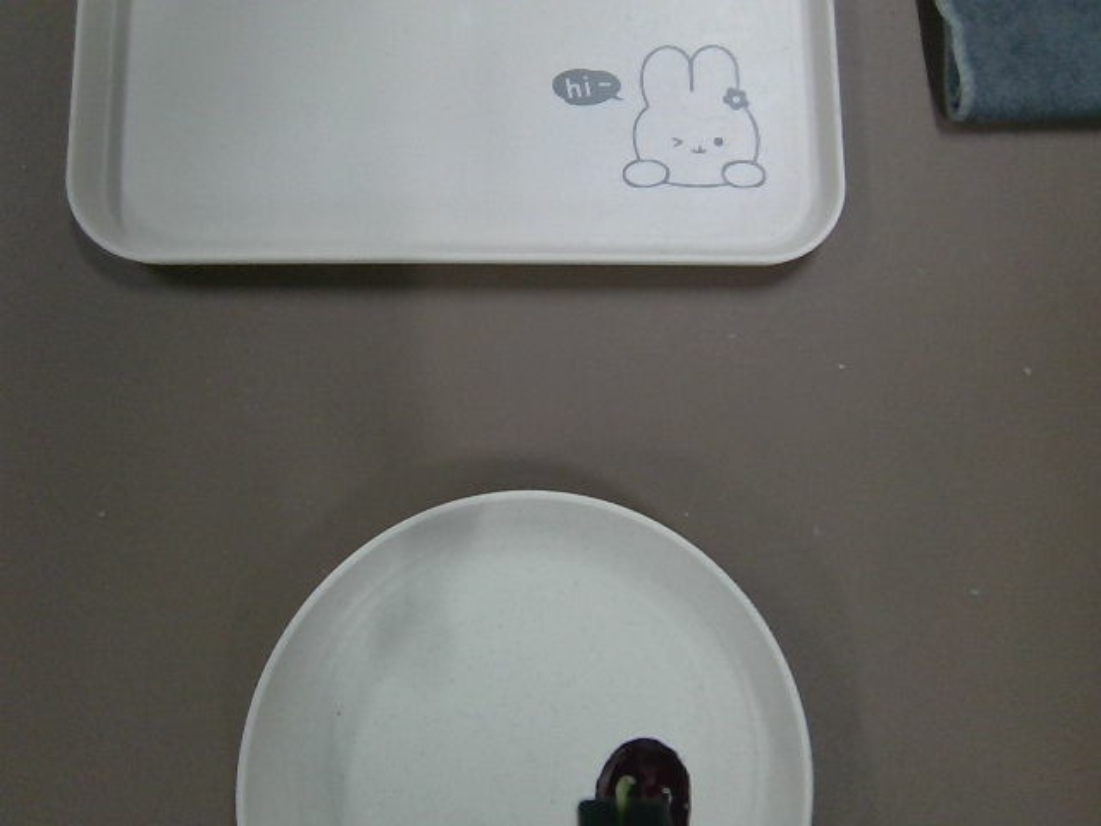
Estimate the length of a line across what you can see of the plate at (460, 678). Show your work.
Real span: about 17.9 cm
Edge pixels: (270, 659), (781, 659)
Span in the image = 781 - 270 = 511 px
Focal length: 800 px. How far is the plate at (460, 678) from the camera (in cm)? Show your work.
Depth = focal length * real span / span in the image = 800 * 17.9 / 511 = 28.0 cm
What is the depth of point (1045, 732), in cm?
31.3
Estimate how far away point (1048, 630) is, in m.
0.32
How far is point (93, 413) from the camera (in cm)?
30.7
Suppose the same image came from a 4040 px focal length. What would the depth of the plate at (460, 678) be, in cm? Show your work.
Depth = focal length * real span / span in the image = 4040 * 17.9 / 511 = 141.5 cm
